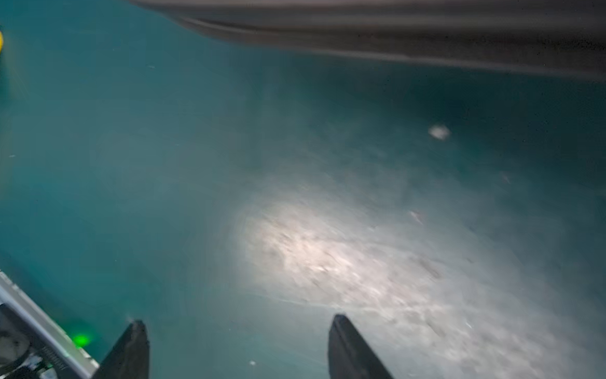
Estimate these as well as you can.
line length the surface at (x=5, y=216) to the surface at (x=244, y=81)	309mm.
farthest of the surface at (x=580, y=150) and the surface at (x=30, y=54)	The surface at (x=30, y=54).
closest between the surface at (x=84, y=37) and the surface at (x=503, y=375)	The surface at (x=503, y=375).
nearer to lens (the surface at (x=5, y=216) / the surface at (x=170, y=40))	The surface at (x=170, y=40).
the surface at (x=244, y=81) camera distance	201mm.
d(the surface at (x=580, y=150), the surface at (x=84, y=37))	301mm.
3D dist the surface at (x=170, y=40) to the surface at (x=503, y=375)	243mm.
